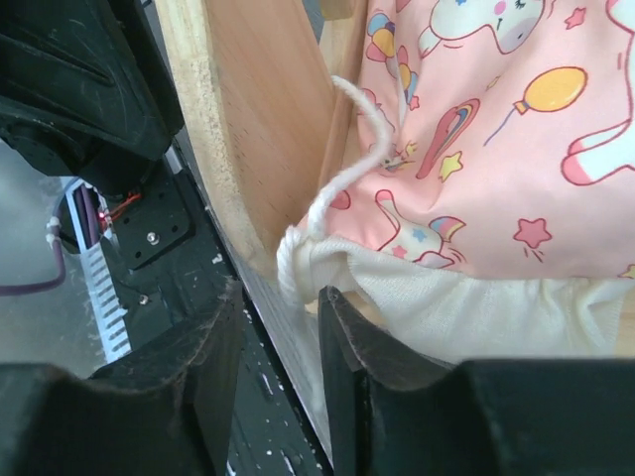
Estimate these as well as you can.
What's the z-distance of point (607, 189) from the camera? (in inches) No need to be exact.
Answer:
About 4 inches.
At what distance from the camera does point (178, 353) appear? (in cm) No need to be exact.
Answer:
About 8 centimeters.
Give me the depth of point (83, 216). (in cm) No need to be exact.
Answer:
About 41 centimeters.
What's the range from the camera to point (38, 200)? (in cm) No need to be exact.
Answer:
About 44 centimeters.
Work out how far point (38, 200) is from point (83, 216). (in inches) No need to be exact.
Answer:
About 3 inches.
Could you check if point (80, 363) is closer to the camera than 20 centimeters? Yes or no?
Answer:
No.
